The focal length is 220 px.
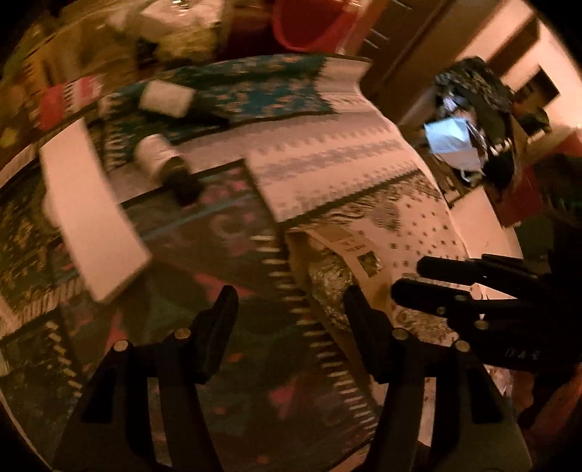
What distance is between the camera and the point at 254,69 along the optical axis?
194 millimetres

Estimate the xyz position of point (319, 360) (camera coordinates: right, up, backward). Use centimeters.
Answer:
(2.0, -9.2, -14.4)

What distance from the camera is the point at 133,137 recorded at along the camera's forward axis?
16.0cm

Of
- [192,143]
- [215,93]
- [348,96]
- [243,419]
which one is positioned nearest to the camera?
[243,419]

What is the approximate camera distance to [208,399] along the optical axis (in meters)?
0.113

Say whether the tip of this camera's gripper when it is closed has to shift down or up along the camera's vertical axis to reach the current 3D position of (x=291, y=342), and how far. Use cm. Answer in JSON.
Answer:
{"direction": "down", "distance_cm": 4.1}

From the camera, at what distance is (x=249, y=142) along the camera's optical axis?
0.192 m

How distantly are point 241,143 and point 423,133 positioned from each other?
1.609m

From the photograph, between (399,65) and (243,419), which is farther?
(399,65)

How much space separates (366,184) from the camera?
216mm

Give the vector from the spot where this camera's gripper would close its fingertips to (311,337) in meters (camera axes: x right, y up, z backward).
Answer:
(0.014, -0.039, -0.019)

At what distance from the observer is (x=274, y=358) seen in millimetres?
137

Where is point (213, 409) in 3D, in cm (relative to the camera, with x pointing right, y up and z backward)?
(-5.3, -12.0, -11.1)

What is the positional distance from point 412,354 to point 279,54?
0.940ft

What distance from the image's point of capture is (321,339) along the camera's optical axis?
150mm

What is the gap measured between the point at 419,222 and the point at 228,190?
0.201 meters

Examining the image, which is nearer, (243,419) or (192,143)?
(243,419)

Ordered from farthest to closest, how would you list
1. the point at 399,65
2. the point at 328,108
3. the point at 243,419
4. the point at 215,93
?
the point at 399,65 > the point at 328,108 > the point at 215,93 > the point at 243,419

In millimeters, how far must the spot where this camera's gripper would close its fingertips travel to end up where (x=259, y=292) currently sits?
30

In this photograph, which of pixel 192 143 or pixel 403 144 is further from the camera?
pixel 403 144

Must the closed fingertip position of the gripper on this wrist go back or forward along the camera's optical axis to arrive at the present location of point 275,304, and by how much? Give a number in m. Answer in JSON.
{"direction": "forward", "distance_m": 0.020}

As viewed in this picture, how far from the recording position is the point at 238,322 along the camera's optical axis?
0.139 m

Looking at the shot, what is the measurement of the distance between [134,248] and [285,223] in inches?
4.44

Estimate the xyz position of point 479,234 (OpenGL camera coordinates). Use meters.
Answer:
(1.451, -0.003, -1.277)

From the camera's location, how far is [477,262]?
131mm

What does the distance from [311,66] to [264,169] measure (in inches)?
6.42

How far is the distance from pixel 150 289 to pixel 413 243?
237mm
